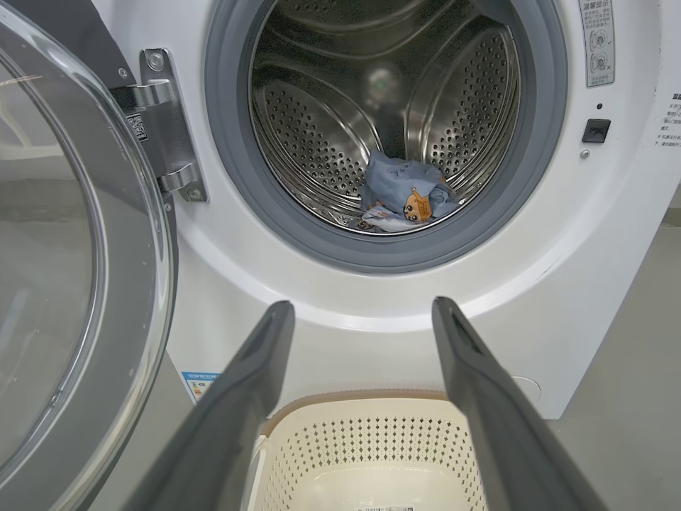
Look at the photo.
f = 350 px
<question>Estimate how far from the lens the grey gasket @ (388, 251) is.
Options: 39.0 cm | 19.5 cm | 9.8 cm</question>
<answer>39.0 cm</answer>
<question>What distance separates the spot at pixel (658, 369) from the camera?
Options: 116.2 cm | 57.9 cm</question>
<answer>57.9 cm</answer>
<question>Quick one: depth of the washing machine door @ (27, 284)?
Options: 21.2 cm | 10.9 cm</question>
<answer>21.2 cm</answer>
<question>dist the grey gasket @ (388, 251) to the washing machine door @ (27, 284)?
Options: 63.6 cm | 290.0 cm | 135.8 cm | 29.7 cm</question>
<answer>29.7 cm</answer>
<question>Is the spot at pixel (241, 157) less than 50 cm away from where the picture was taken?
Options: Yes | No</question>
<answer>Yes</answer>
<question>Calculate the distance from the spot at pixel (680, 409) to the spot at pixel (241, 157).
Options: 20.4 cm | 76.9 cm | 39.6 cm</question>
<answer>76.9 cm</answer>
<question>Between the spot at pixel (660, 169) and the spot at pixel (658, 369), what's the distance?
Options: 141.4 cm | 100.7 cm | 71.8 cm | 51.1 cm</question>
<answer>51.1 cm</answer>
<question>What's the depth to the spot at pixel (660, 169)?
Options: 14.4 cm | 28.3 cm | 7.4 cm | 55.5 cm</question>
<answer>28.3 cm</answer>
